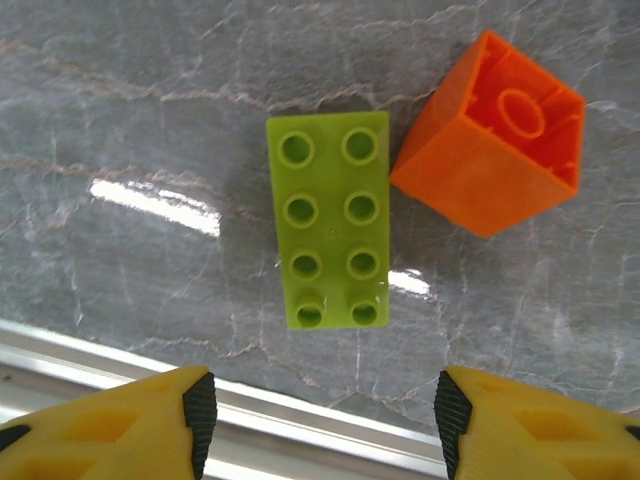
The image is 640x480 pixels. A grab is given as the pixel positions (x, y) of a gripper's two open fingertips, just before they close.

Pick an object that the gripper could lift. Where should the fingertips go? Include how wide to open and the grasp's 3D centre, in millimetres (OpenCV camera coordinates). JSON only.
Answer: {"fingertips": [[303, 45], [534, 239]], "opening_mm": 82, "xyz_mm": [27, -23, 102]}

